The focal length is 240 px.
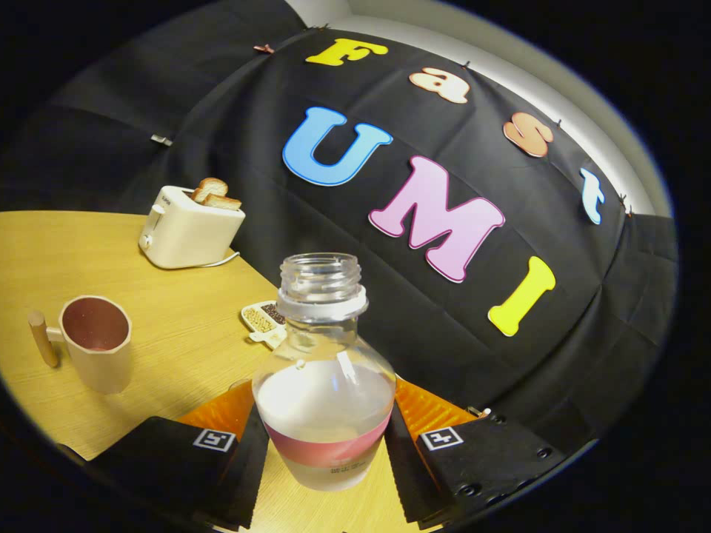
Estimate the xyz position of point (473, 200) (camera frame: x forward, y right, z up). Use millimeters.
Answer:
(634, 352, 222)

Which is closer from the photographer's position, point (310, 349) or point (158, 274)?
point (310, 349)

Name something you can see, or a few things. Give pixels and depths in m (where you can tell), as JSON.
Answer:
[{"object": "small white dish", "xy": [264, 320], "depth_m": 0.450}, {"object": "cream toaster", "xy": [188, 230], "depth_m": 0.382}, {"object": "beige cup", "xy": [98, 342]}, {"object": "wooden table", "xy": [191, 348], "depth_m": 0.281}, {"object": "orange ribbed coaster", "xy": [424, 411], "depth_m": 0.091}, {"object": "clear bottle", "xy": [324, 377]}]

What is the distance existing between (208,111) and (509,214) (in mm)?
1247

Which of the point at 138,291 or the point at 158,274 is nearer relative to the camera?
the point at 138,291

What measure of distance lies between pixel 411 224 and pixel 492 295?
342 millimetres

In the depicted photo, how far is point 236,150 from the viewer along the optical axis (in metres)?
0.706

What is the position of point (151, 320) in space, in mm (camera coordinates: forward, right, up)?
(269, -314, -95)

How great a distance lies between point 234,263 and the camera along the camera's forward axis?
0.669 m

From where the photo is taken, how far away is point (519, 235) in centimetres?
62.4

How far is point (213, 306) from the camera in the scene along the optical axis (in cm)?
41.4

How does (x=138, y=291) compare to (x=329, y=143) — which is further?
(x=329, y=143)

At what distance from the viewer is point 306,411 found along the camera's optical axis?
0.077 metres

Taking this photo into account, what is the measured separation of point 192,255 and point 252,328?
0.230 m

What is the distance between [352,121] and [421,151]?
0.249 metres

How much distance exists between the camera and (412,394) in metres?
0.109

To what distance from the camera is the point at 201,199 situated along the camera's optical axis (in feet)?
1.347

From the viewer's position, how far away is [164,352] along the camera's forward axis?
237 mm
